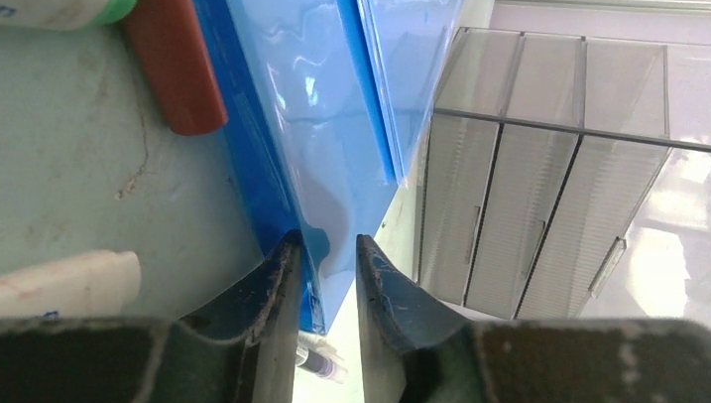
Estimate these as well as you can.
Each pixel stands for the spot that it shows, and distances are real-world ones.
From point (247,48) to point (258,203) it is 5 centimeters.
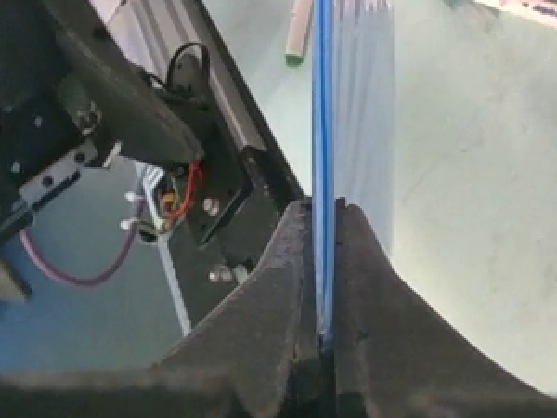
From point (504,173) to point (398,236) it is 8 centimeters.
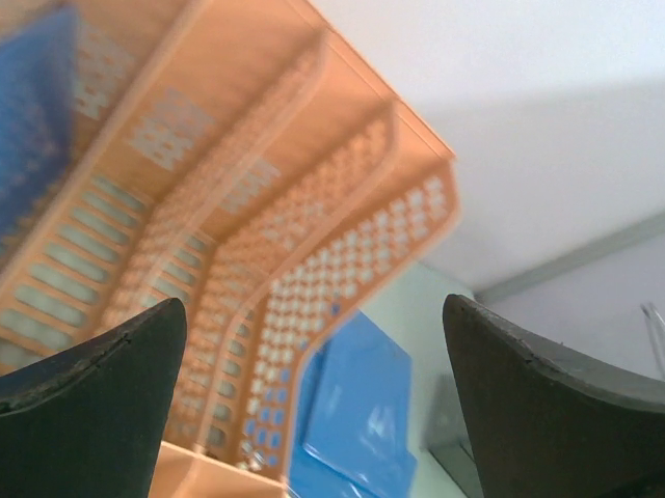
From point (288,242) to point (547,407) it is 31 centimeters.
